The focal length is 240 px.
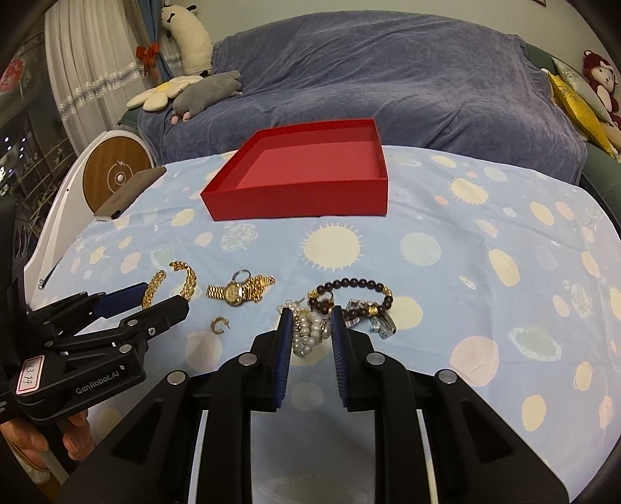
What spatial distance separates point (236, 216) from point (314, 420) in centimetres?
26.1

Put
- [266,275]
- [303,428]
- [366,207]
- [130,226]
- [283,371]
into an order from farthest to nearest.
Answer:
[130,226] → [366,207] → [266,275] → [303,428] → [283,371]

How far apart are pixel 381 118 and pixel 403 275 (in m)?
0.709

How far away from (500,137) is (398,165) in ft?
2.103

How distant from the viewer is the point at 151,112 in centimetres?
94.4

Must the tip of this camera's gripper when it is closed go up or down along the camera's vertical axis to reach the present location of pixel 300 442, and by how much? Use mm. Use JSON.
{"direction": "down", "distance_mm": 98}

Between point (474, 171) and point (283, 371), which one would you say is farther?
point (474, 171)

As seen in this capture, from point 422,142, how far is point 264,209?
0.685m

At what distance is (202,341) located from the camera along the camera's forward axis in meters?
0.196

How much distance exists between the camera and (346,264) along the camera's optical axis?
236 mm

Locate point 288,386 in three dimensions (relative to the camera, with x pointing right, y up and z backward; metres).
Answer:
(-0.016, -0.102, -0.160)

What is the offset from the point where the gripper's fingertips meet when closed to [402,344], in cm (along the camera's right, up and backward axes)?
(7.1, -3.7, -4.0)

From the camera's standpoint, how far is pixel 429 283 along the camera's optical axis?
0.204 metres

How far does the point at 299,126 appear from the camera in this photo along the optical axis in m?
0.427

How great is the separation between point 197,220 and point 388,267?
282 mm

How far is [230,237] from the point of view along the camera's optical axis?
0.962 ft

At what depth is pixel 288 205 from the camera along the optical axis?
11.25 inches

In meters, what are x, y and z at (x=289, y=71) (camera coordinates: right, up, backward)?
(-0.116, 0.976, -1.021)

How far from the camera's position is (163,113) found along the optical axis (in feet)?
3.227

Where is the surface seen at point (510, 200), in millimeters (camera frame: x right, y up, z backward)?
(302, 78, -261)

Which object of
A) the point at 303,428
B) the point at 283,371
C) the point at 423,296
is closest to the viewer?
the point at 283,371

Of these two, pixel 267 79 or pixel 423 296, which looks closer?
pixel 423 296

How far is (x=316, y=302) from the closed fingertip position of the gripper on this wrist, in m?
0.069

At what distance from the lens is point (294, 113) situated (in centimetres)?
79.5

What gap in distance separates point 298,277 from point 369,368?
0.547ft

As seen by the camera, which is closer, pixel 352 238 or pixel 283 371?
pixel 283 371

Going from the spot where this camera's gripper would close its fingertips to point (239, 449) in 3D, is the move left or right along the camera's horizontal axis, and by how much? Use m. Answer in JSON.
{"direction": "left", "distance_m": 0.017}
